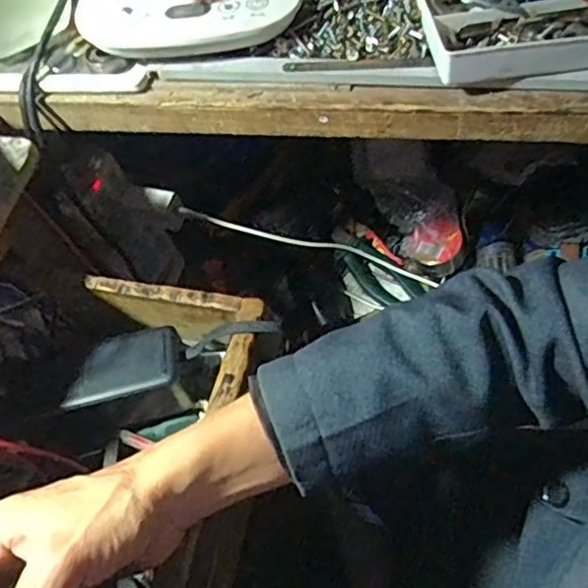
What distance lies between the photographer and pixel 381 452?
0.391 metres

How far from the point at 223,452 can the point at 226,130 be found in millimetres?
237

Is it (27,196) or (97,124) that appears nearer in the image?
(97,124)

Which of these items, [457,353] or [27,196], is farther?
[27,196]

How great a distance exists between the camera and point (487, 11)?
406 millimetres

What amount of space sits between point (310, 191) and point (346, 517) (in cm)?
38.8

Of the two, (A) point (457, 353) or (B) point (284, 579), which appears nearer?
(A) point (457, 353)

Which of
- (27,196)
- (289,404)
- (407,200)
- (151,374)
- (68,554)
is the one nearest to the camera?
(68,554)

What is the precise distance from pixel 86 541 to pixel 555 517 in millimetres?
350

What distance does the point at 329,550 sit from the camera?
61.3cm

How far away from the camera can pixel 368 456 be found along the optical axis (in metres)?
0.391

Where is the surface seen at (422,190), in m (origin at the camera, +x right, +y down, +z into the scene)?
(0.156, -0.126, 0.741)

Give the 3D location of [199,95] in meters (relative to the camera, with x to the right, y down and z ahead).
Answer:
(-0.070, -0.148, 0.456)

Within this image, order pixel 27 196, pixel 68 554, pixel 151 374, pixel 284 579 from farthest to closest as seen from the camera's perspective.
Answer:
1. pixel 284 579
2. pixel 27 196
3. pixel 151 374
4. pixel 68 554

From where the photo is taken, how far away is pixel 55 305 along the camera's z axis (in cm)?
54.4

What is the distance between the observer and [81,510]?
0.345 meters

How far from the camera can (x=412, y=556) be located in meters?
0.604

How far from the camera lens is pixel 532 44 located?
37.8 cm

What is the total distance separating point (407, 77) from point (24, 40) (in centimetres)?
30.8

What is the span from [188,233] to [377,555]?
411 mm

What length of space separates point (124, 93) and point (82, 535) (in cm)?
30.0

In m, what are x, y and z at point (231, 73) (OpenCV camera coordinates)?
(-0.046, -0.162, 0.448)

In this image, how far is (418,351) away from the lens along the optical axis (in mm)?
382
